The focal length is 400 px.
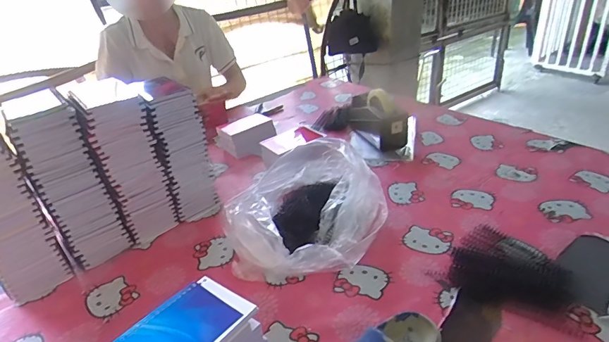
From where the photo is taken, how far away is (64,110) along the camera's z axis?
62.2 cm

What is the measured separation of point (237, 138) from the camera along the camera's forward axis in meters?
1.024

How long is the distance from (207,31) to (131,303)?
1.068 meters

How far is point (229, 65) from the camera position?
150.8cm

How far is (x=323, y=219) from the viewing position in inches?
28.14

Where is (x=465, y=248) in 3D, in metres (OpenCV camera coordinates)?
(0.274, 0.131, 0.673)

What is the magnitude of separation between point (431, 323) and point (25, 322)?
0.611 metres

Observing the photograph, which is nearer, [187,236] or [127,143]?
[127,143]

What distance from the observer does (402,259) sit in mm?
670

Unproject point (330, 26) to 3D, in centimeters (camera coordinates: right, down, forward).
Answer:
(15.2, -83.4, 227.8)

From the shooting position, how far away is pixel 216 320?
0.381 m

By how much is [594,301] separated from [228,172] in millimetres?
775

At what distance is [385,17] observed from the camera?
2.165 metres

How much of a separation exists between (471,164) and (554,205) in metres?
0.200

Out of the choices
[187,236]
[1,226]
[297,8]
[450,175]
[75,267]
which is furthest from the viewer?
[297,8]

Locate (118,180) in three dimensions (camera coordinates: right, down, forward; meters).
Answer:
(-0.322, 0.017, 0.687)

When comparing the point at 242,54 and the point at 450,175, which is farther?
the point at 242,54

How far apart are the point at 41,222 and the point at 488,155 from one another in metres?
0.924

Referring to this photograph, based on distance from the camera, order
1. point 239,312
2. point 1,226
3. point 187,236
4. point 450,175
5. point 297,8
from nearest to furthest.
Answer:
point 239,312, point 1,226, point 187,236, point 450,175, point 297,8

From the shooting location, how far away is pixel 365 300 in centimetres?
59.7

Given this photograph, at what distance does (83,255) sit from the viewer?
69.8 centimetres

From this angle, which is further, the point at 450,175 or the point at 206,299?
the point at 450,175

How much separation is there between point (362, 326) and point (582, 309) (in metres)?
0.304
